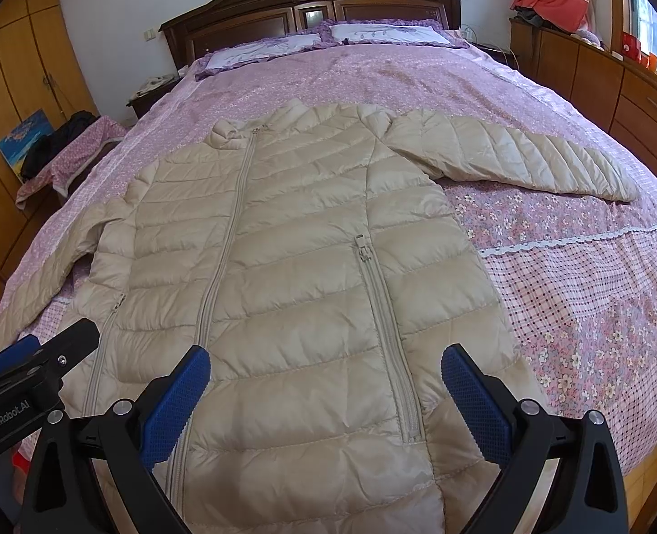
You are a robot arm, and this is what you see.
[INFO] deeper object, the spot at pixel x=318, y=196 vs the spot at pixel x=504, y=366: The spot at pixel x=318, y=196.
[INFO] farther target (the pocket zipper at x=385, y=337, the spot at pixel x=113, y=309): The spot at pixel x=113, y=309.
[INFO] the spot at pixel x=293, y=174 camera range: 286 millimeters.
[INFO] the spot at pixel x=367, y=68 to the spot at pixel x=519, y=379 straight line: 831 millimeters.
